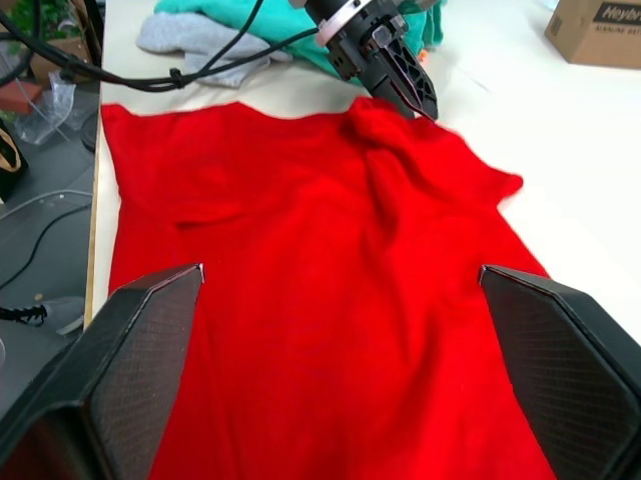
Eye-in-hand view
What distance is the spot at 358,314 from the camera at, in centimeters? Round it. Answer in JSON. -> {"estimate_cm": 21}
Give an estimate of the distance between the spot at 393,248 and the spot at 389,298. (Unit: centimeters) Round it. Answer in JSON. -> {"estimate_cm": 4}
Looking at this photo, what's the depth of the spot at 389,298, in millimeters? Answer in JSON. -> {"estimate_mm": 222}
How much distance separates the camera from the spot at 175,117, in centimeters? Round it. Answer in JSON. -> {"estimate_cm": 32}
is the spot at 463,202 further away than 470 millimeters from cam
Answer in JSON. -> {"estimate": false}
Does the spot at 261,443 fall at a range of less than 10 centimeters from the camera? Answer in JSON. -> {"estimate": false}
